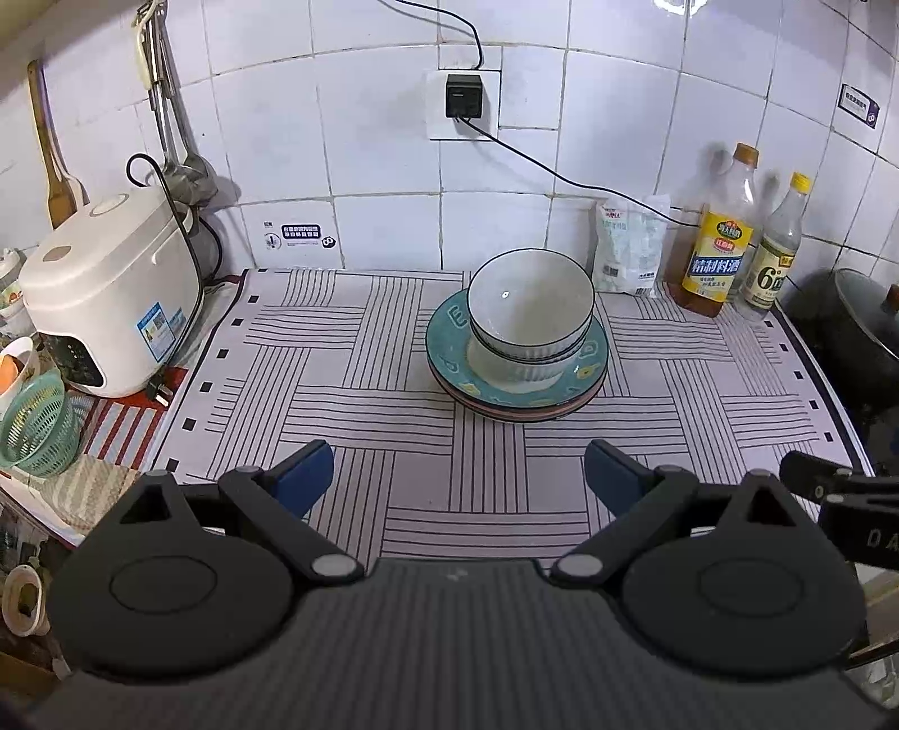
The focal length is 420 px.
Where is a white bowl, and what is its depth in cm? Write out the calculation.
Pixel: (529, 297)
Endpoints: (468, 305), (593, 305)
Size in pixels = 593 - 468 = 125 px
Actual size ≈ 11.7 cm
Depth = focal length * actual size / size in pixels = 420 * 11.7 / 125 = 39.3 cm
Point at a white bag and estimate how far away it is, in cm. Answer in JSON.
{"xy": [629, 232], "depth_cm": 50.8}
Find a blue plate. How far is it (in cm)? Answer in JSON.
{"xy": [448, 328], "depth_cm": 47.3}
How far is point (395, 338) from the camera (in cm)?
51.1
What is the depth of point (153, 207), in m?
0.389
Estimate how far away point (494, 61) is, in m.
0.390
